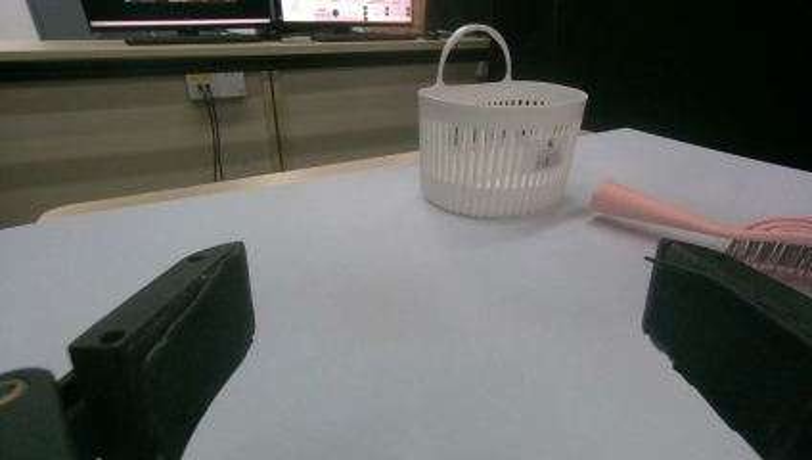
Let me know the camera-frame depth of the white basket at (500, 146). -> 33.6 cm.
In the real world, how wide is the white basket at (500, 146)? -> 14.2 cm.
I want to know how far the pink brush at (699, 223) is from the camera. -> 31.4 cm.
